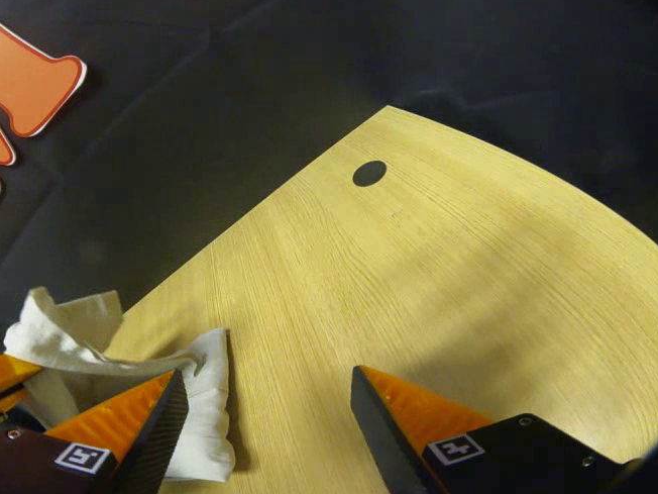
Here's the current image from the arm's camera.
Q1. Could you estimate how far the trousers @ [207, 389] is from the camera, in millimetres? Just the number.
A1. 316

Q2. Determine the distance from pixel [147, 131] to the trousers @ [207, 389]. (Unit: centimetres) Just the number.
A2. 38.9

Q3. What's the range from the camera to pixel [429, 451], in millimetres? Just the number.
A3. 77

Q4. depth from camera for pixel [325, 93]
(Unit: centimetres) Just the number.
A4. 45.5

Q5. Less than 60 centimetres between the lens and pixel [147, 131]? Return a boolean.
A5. True

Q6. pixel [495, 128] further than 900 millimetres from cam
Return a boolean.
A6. False

